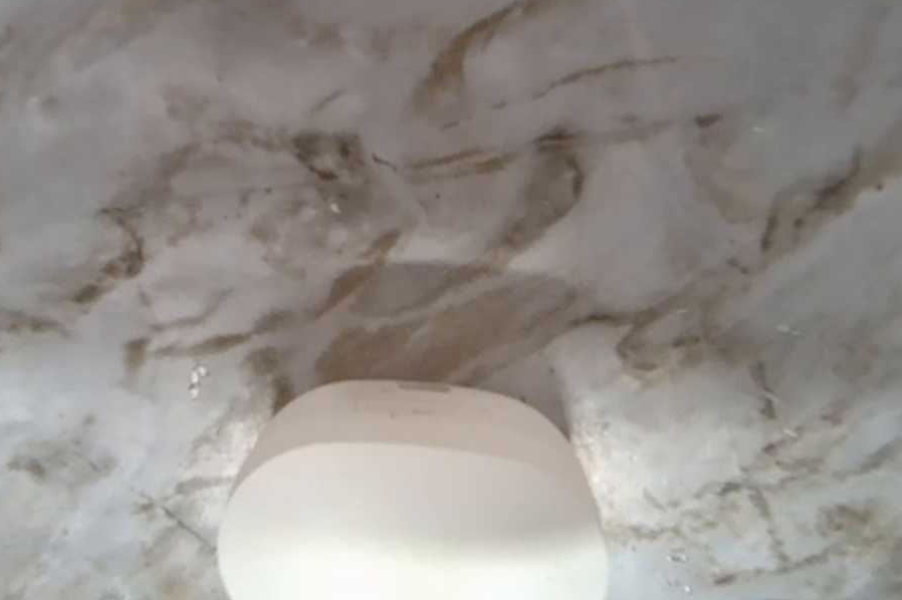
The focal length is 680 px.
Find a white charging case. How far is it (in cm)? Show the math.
Position in the image: (411, 529)
Opposite edges: (227, 507), (607, 553)
Size in the image = sqrt((607 - 227)^2 + (553 - 507)^2) = 383 px
True size ≈ 5.7 cm
Distance from the camera = focal length * true size / size in the image = 680 * 5.7 / 383 = 10.1 cm
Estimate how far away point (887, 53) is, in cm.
9.8
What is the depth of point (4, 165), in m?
0.110
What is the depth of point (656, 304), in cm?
11.2
